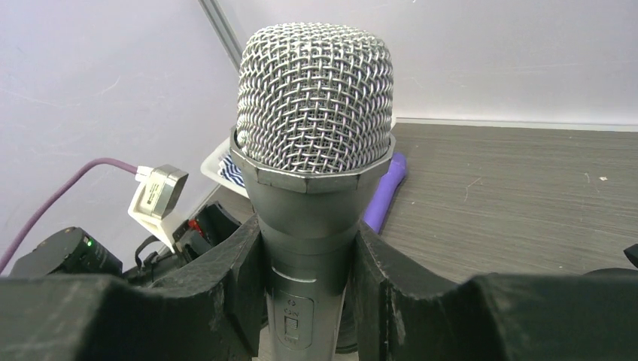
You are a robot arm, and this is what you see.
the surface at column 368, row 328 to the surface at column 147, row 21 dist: 80.3 centimeters.
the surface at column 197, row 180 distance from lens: 83.8 centimeters.
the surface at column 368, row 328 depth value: 8.3 centimeters.
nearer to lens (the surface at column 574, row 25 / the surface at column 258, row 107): The surface at column 258, row 107.
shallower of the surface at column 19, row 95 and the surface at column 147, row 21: The surface at column 19, row 95.
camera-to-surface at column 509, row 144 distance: 56.0 centimeters.
